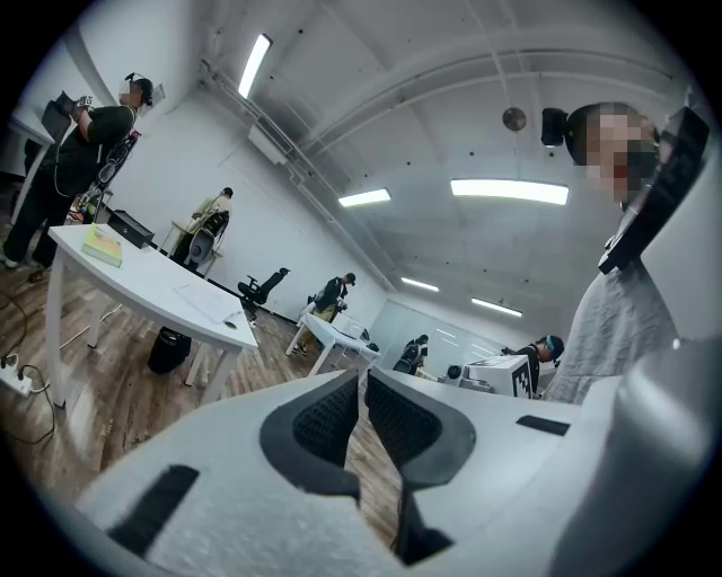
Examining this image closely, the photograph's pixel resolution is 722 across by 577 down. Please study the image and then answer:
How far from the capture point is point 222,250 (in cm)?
292.0

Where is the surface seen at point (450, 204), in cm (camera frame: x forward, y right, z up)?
(279.0, 169.7, 155.4)

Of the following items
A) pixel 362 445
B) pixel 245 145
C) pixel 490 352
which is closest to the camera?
pixel 362 445

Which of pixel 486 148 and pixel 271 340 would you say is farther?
pixel 271 340

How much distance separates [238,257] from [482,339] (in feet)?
20.676

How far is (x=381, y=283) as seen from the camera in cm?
647.0

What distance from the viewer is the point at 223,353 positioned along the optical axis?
22.59 inches

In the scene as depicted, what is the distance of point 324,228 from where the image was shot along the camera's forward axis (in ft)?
14.477

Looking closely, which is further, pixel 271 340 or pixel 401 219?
pixel 401 219

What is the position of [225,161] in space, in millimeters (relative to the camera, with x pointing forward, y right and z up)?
(2402, -2675, 2513)

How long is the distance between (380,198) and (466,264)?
119.47 inches

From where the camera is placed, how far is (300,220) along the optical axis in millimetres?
3932

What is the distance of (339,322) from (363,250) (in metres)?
2.990

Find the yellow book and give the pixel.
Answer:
[105,245]

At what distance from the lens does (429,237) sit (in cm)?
402.6

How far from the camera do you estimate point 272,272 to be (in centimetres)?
378.8

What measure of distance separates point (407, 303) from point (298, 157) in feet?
17.453

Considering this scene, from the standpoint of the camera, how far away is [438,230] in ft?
11.835
